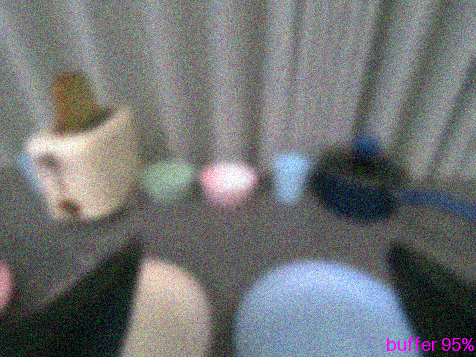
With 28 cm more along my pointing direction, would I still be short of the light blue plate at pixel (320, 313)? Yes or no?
no

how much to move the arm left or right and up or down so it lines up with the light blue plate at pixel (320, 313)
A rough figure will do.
10 cm to the right, then 27 cm down

